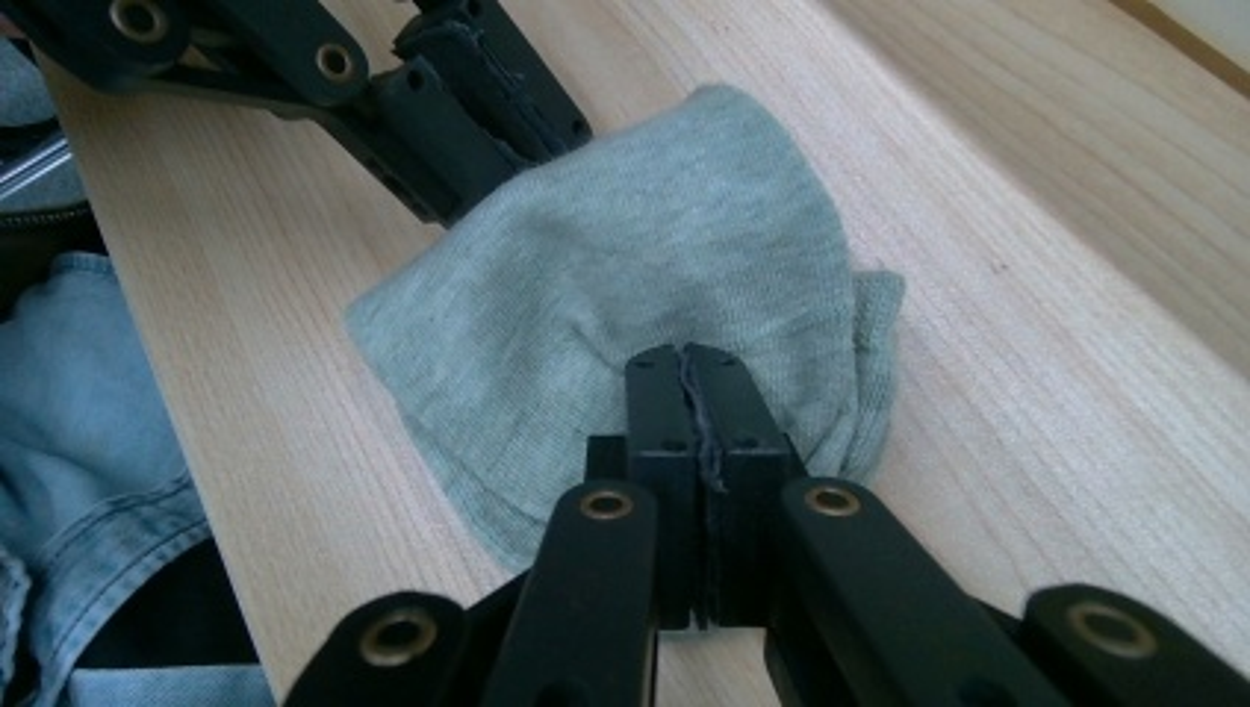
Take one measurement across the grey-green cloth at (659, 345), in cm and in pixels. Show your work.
Physical size: about 7.0 cm
Edges: (438, 475), (842, 238)
Apparent size = sqrt((842 - 438)^2 + (475 - 238)^2) = 468 px
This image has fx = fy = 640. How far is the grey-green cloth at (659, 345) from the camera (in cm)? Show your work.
Depth = focal length * physical size / apparent size = 640 * 7.0 / 468 = 9.6 cm
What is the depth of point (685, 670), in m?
0.109
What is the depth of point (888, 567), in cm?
5.5
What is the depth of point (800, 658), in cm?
6.4
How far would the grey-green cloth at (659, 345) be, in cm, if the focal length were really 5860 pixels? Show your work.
Depth = focal length * physical size / apparent size = 5860 * 7.0 / 468 = 87.6 cm
